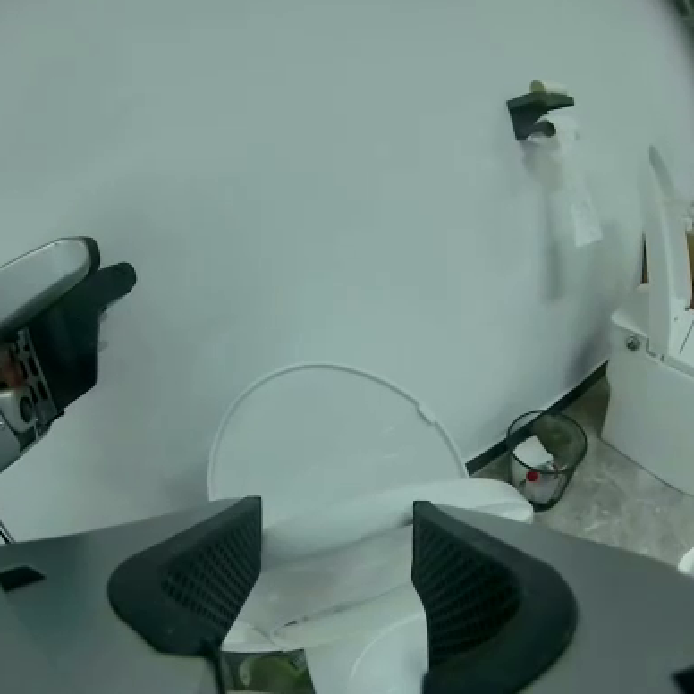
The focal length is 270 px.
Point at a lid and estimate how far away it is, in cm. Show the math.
Position in the image: (319, 433)
Endpoints: (210, 464), (427, 409)
Span in the image = √((427 - 210)² + (464 - 409)²) = 224 px
Actual span ≈ 26.2 cm
Distance from the camera = focal length · actual span / span in the image = 270 · 26.2 / 224 = 31.6 cm
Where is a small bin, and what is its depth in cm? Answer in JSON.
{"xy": [560, 444], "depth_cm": 78.3}
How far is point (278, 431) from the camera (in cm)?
29.5
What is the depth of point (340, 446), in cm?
31.0
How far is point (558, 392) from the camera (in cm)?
88.2
